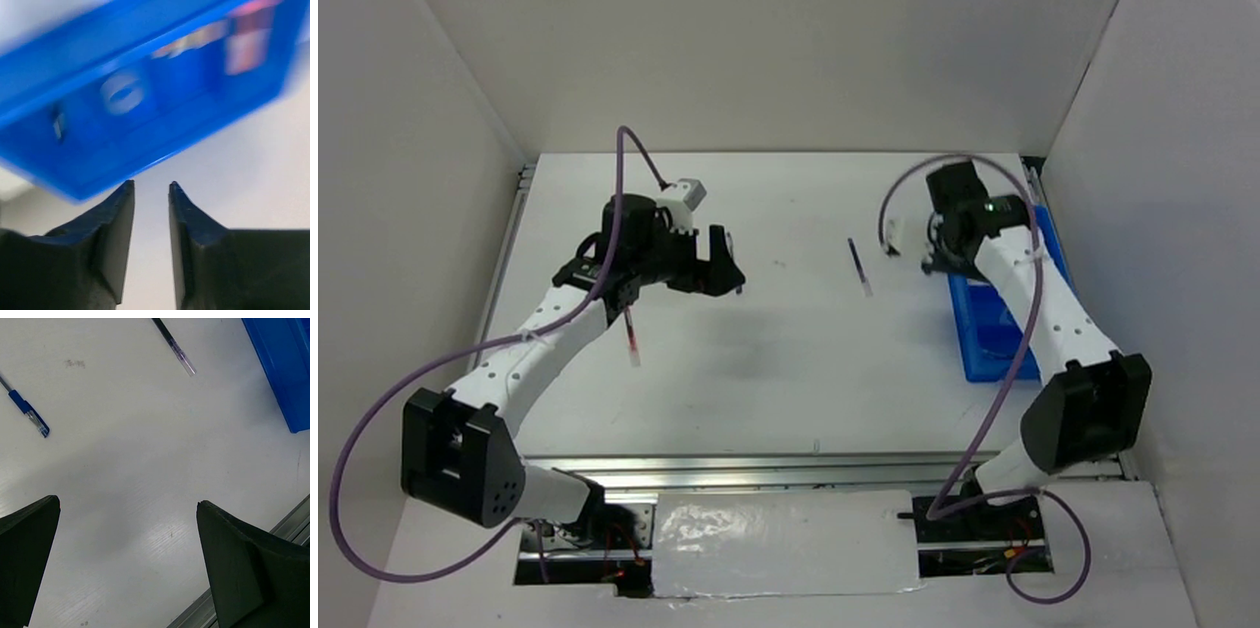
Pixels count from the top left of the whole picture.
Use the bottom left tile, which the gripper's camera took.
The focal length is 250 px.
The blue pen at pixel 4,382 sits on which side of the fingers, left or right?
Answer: left
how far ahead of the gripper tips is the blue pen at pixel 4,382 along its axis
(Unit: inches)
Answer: around 7.5 in
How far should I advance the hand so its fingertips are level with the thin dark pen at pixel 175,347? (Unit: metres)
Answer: around 0.326 m
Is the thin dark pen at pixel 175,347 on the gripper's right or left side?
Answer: right
